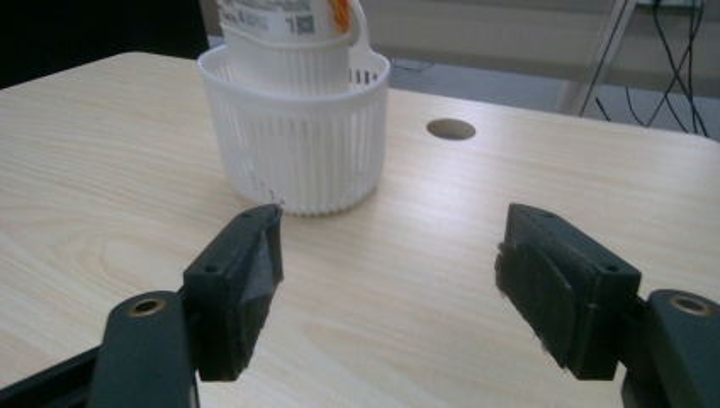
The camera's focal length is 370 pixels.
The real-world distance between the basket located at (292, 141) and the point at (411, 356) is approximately 14 centimetres.
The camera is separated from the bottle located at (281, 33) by 19 centimetres.
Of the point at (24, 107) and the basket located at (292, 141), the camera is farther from the point at (24, 107).
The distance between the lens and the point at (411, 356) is 19 centimetres.
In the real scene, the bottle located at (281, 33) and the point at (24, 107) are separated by 41 centimetres, point to point.
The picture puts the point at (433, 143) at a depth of 35 centimetres.
